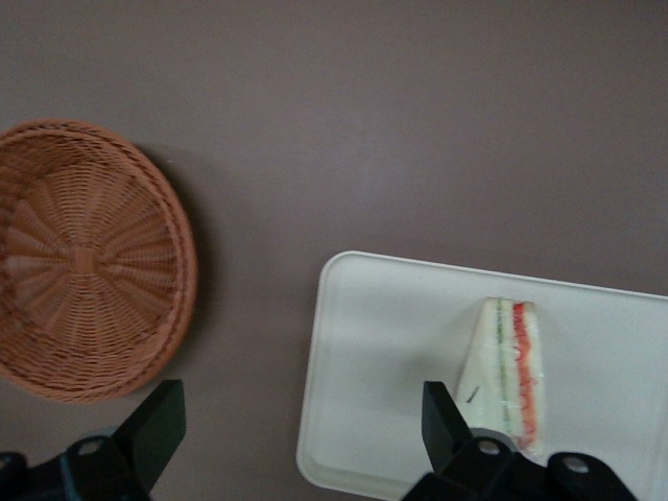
the spot at pixel x=437, y=120 depth value (mm): 399
the round reddish-brown basket located at x=84, y=261 observed depth (mm): 451
distance from camera to the cream tray located at x=386, y=355 (mm): 427
the spot at pixel x=412, y=270 camera distance (mm): 416
the sandwich located at x=506, y=360 depth (from camera) (mm): 355
measured depth of the spot at pixel x=387, y=99 (mm): 403
the spot at pixel x=516, y=62 depth (mm): 385
